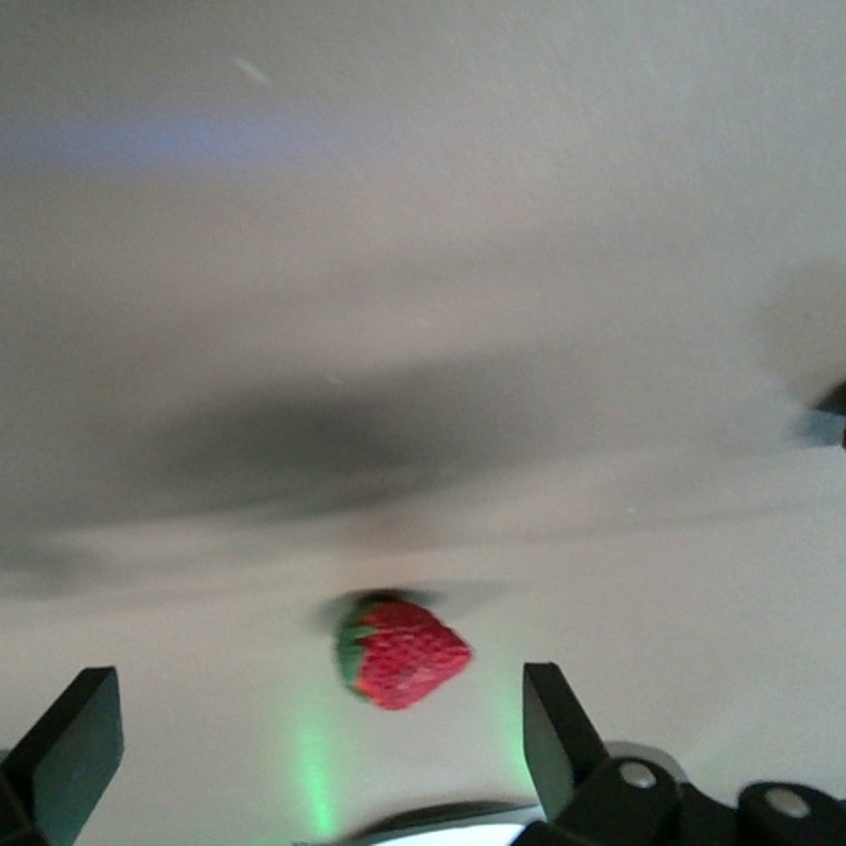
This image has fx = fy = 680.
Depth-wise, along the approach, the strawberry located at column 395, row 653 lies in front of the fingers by 3.1 cm.
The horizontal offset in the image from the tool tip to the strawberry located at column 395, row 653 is 1.9 cm right.
